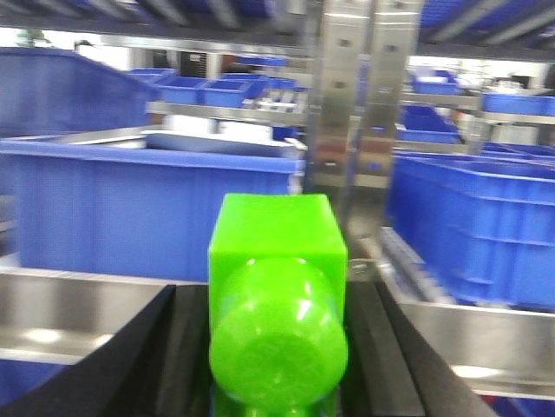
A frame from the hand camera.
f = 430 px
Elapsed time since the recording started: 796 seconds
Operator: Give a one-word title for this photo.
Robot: Storage
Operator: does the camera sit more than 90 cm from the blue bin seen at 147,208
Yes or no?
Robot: No.
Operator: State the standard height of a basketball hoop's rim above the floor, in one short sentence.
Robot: A standard basketball rim is 10 feet, or about 3.05 metres, above the floor.
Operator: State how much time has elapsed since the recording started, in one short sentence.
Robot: 796 seconds have elapsed since the recording started.
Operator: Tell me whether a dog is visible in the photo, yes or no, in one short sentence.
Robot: No, there is no dog visible in the photo.
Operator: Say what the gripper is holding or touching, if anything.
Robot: The gripper is holding a bright green object with a boxy top and a rounded end.
